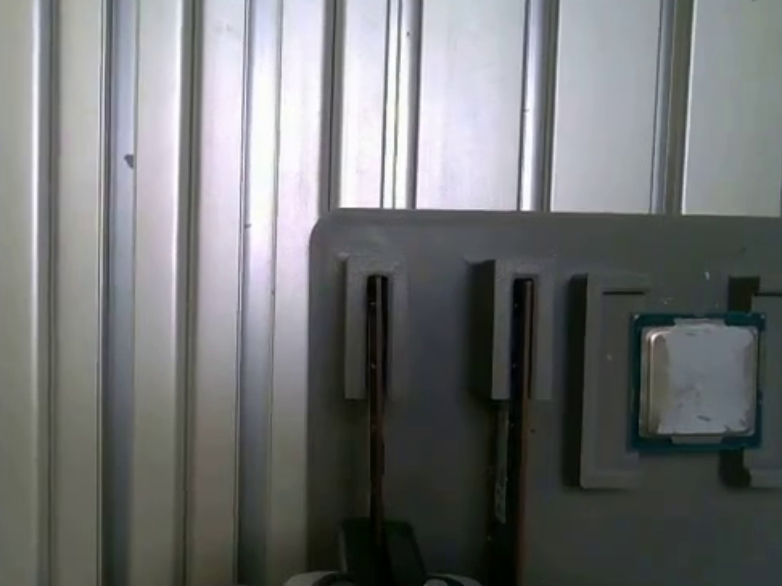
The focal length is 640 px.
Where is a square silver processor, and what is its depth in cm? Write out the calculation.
Pixel: (700, 364)
Opposite edges: (699, 319), (699, 441)
Apparent span = 441 − 319 = 122 px
Actual span ≈ 3.3 cm
Distance from the camera = focal length × actual span ÷ apparent span = 640 × 3.3 ÷ 122 = 17.3 cm
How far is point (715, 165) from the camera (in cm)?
18.3
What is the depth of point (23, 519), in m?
0.183
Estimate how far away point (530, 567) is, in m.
0.179
